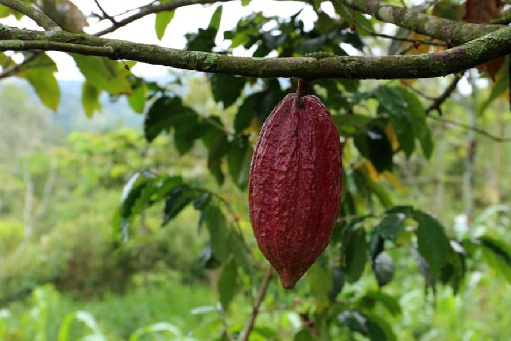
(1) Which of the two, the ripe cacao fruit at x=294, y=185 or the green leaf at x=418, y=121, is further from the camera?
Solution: green leaf
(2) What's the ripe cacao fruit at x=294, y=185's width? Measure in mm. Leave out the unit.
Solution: 82
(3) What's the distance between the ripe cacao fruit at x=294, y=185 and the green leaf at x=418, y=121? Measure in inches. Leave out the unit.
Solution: 18.7
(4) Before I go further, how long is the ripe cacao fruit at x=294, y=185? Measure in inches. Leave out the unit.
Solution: 6.9
